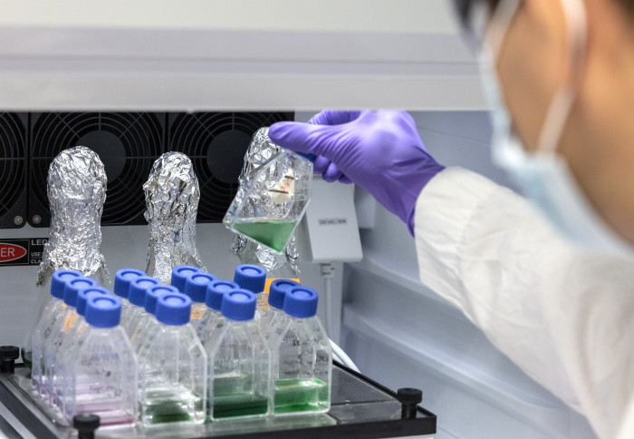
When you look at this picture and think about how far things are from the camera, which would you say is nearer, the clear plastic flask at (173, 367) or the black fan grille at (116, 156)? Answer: The clear plastic flask, it seems.
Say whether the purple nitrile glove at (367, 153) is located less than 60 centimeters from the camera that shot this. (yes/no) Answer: No.
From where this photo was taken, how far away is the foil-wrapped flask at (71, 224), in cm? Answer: Close to 124.3 centimeters.
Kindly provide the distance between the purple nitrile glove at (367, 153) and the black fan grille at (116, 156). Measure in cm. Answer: Around 28.1 centimeters.
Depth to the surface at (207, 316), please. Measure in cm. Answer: Approximately 117.4 centimeters.
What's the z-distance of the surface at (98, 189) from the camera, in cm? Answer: Somewhere near 124.5 centimeters.
